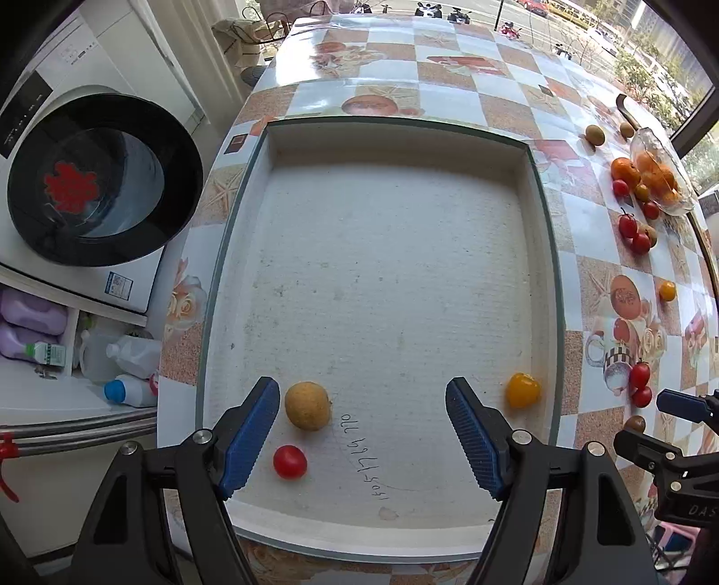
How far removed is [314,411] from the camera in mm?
139

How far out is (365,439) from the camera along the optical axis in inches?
6.09

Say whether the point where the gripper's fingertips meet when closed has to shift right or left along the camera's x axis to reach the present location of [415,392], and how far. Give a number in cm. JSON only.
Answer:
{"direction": "right", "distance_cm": 3.2}

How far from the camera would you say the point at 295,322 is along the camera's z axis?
0.567 feet

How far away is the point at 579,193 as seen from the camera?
0.188 meters

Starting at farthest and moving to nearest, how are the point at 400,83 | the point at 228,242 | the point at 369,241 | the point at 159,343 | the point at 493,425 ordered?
the point at 159,343, the point at 400,83, the point at 369,241, the point at 228,242, the point at 493,425

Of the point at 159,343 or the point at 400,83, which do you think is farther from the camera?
the point at 159,343

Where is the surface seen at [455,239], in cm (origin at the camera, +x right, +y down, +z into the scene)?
(6.4, -4.7, 18.0)

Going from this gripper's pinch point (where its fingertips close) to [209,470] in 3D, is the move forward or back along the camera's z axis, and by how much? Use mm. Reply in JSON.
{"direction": "back", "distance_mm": 71}

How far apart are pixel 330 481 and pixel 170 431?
132mm

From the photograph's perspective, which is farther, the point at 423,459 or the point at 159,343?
the point at 159,343

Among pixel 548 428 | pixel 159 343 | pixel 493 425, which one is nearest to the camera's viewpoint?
pixel 493 425

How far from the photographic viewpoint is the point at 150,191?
446mm

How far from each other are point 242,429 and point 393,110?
272 millimetres

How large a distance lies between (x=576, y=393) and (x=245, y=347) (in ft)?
0.795

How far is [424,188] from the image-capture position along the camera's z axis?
189 millimetres

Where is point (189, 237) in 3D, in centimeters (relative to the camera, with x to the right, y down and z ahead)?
(-14.6, -5.9, 19.7)

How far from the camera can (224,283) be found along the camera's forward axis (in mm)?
158

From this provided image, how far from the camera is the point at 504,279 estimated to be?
0.173 metres

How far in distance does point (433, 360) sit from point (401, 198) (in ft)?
0.376

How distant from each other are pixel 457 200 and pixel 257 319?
165 mm

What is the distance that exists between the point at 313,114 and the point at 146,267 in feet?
2.693

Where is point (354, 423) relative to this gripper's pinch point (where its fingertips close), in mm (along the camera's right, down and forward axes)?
(-5, 35, 27)

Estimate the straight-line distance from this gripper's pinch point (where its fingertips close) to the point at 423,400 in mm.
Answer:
51

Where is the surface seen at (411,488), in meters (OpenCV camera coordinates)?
(0.031, 0.114, 0.146)

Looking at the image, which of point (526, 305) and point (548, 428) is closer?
point (548, 428)

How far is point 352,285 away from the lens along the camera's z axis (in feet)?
0.576
